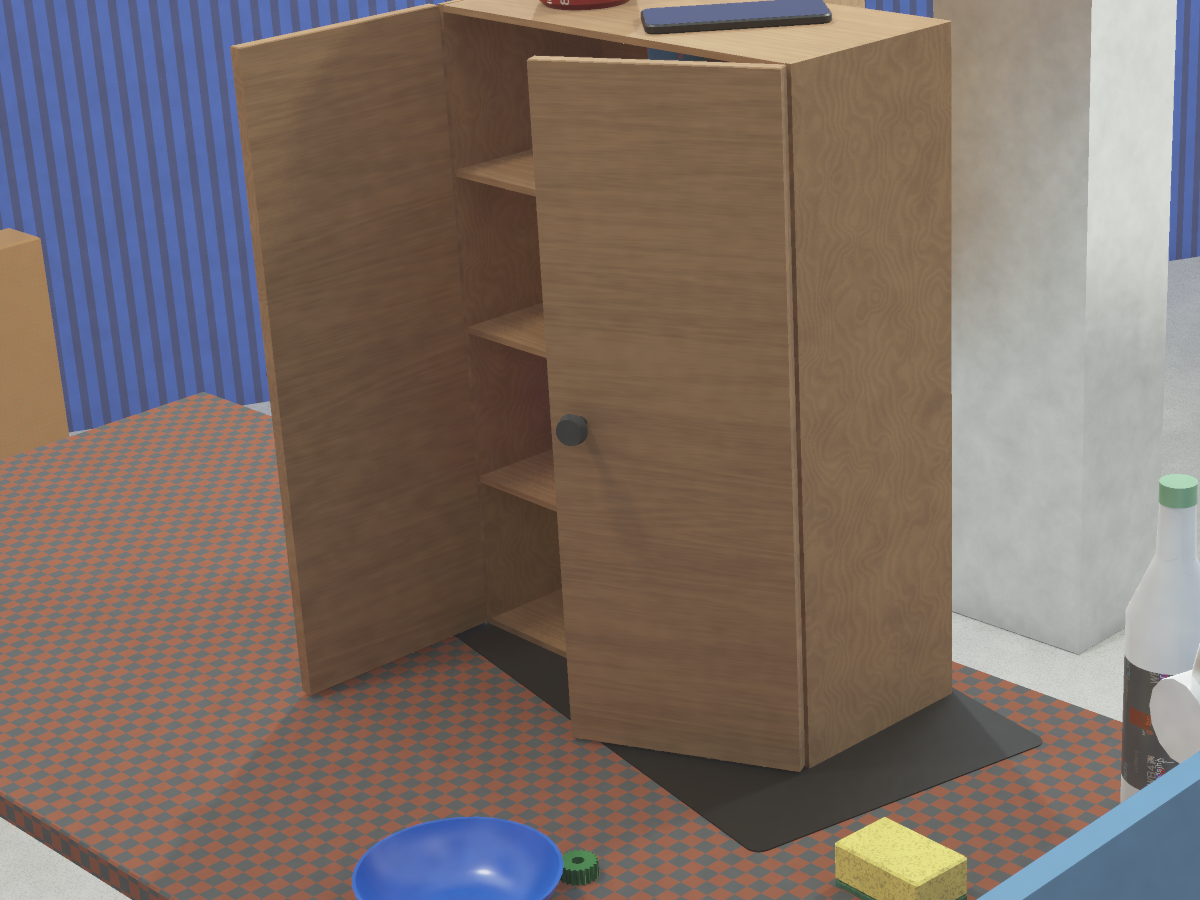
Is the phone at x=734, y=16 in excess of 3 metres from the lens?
No

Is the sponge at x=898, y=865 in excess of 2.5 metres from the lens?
No

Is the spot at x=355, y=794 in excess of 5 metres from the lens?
No

